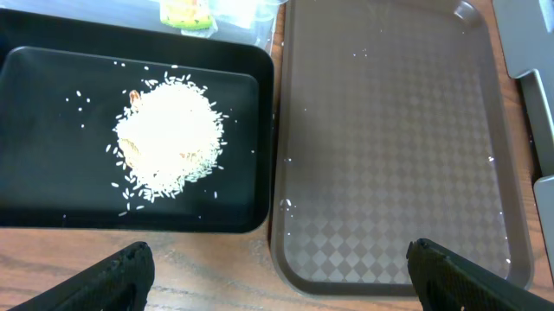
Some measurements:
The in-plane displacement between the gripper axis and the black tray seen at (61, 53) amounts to 22.3cm left and 4.2cm up.
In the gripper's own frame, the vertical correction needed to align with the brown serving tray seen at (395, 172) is 8.7cm down.
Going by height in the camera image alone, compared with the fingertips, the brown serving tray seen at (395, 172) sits higher.
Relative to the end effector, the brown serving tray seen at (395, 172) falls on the right.
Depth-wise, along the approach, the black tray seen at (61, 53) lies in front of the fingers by 23.0cm.
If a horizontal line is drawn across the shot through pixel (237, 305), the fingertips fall above it.
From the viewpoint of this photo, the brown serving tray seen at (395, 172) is 32.3cm away.
